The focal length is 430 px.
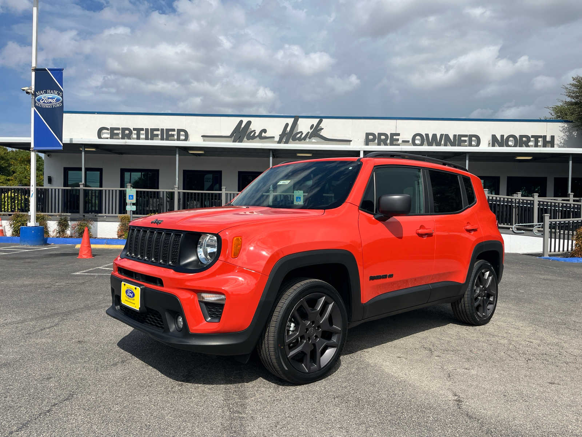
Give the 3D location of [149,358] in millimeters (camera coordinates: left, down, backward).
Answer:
(1200, 1191, -3639)

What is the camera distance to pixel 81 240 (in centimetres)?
1388

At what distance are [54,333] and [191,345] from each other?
2290 mm

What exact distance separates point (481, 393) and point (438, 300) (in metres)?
1.31

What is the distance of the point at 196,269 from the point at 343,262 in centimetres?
112

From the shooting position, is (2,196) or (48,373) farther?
(2,196)

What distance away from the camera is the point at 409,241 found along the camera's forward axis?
384 centimetres

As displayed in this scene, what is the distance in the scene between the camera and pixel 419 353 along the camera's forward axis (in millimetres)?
3881

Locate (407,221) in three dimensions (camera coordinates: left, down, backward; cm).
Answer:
(-106, 2, -391)

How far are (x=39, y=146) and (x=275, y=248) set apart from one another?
1357 cm

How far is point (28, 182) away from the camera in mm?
57312

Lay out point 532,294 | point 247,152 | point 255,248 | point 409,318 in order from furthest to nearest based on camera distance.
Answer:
point 247,152 → point 532,294 → point 409,318 → point 255,248

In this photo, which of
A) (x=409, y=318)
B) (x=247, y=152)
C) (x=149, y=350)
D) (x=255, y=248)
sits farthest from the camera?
(x=247, y=152)

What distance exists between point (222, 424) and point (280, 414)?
370mm

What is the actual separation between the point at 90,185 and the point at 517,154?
18.7 metres

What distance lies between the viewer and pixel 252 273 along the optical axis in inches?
112

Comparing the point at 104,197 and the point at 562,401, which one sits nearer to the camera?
the point at 562,401

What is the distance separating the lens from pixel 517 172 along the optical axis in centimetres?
1972

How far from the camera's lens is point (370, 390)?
121 inches

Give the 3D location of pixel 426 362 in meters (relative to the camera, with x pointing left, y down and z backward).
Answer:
(-1.15, 1.23, -3.66)

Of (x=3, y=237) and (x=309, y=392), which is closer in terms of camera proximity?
(x=309, y=392)

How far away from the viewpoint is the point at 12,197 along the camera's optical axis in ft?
48.9

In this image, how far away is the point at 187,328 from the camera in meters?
2.84
